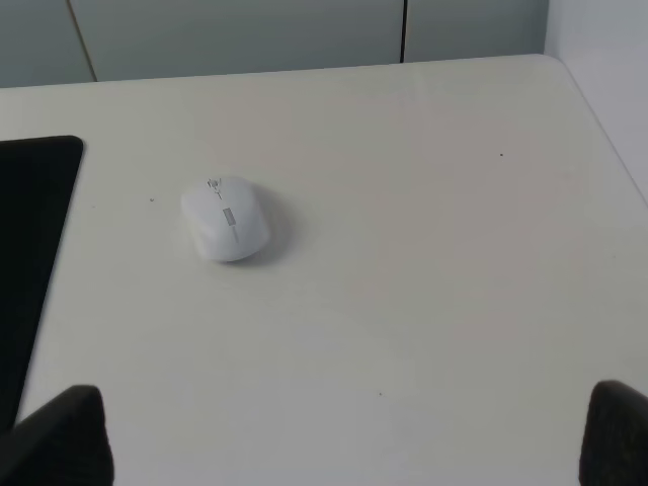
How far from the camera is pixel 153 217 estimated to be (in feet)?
1.655

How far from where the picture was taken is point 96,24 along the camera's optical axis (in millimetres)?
736

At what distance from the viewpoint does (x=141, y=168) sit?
54.0 cm

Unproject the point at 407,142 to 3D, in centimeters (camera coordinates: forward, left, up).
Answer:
(56.5, -7.4, 9.3)

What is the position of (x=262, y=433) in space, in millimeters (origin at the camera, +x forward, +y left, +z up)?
(389, 40, -119)

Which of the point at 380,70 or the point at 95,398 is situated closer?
the point at 95,398

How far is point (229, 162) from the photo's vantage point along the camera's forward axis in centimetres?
54.6

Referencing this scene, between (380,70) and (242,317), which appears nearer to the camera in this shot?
(242,317)

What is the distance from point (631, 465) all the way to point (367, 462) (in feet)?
0.996

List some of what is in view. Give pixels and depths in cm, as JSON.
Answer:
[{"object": "mouse", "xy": [225, 217], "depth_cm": 47.0}]

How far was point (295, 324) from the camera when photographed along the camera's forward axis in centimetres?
44.0

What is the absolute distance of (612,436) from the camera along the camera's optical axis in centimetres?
9.4

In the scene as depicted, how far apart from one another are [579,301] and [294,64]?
0.481 metres

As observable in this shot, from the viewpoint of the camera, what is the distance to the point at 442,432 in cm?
39.1

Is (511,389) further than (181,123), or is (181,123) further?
(181,123)

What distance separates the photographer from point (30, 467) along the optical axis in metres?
0.087

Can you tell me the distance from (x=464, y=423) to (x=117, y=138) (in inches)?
15.29

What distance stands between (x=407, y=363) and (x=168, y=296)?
0.180 m
